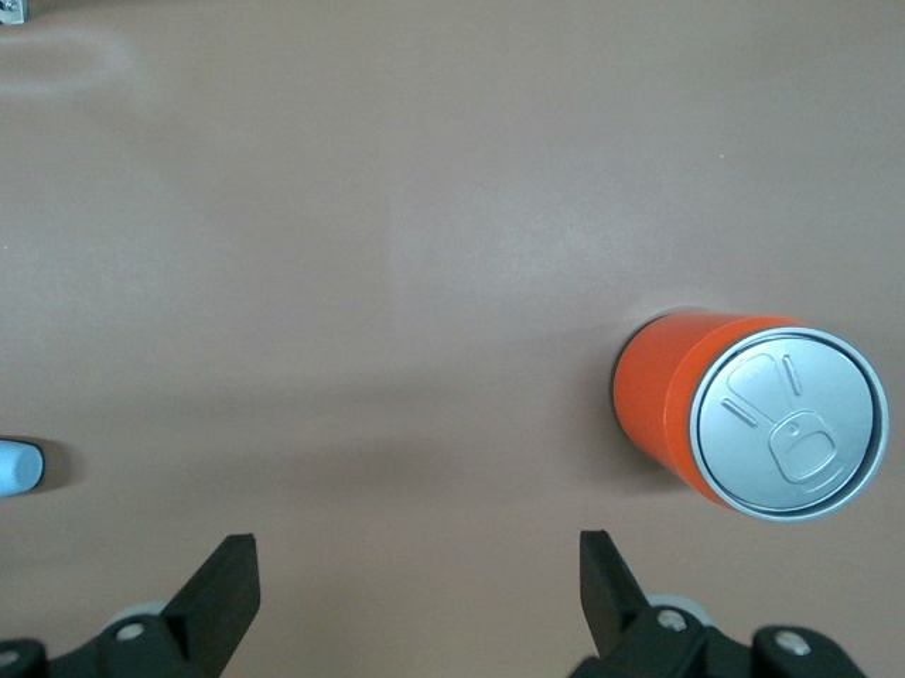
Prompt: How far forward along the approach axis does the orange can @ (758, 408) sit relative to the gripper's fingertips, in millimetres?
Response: Approximately 291 millimetres.

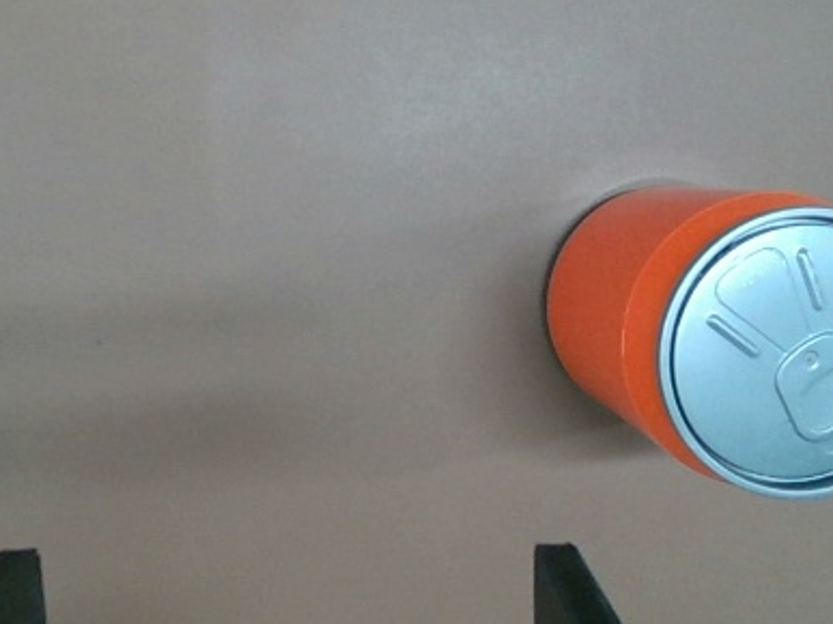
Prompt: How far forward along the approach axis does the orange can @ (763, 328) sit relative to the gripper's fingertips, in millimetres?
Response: Approximately 302 millimetres.

